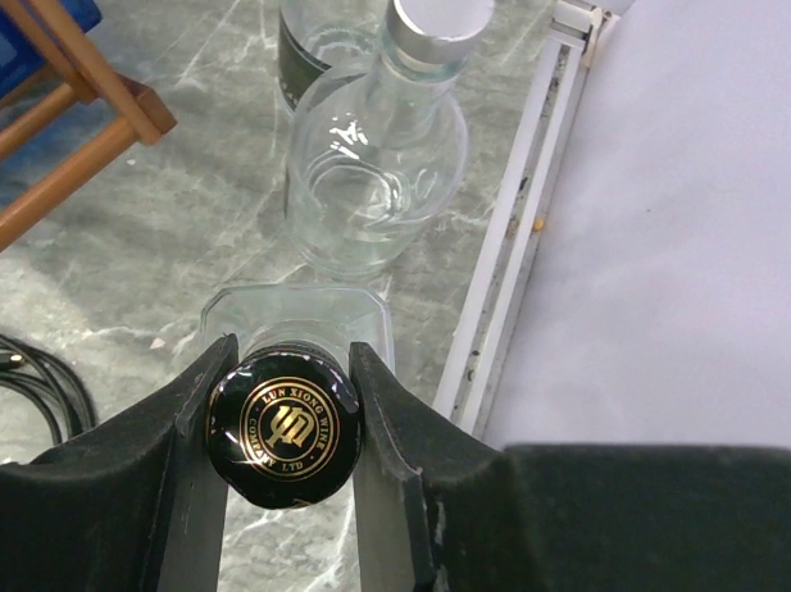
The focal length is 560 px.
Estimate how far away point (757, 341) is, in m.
0.211
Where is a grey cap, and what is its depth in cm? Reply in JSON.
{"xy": [439, 5], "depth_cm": 17.4}
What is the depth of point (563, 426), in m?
0.324
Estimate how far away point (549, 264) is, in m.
0.414
